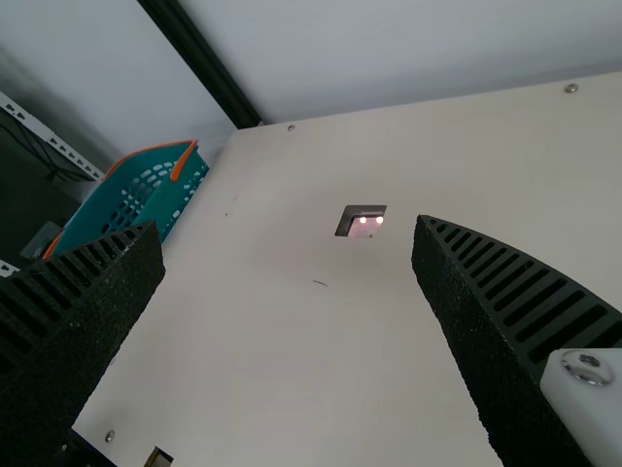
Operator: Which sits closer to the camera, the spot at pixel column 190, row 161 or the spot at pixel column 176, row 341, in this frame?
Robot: The spot at pixel column 176, row 341.
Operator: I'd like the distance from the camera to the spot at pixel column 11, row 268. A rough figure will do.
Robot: 104 cm.
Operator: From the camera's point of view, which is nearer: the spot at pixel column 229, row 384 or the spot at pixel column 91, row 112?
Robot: The spot at pixel column 229, row 384.
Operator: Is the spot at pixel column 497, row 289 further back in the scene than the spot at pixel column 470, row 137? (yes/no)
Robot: No.
